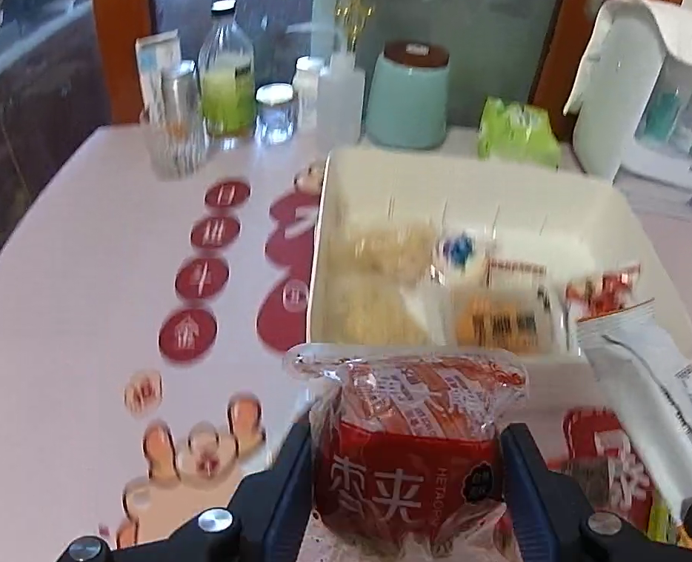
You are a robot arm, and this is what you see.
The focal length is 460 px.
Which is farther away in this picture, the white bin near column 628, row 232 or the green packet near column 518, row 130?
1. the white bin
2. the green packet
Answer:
2. the green packet
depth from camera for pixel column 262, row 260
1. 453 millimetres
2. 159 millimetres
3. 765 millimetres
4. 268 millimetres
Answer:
1. 453 millimetres
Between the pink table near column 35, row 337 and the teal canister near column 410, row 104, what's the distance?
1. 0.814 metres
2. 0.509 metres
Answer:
2. 0.509 metres
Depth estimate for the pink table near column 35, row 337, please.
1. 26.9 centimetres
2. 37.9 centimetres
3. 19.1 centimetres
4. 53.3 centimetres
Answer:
2. 37.9 centimetres
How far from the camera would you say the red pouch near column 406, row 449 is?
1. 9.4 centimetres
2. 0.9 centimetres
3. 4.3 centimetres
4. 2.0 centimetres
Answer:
1. 9.4 centimetres
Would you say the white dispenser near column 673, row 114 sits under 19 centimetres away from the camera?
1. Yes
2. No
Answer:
2. No
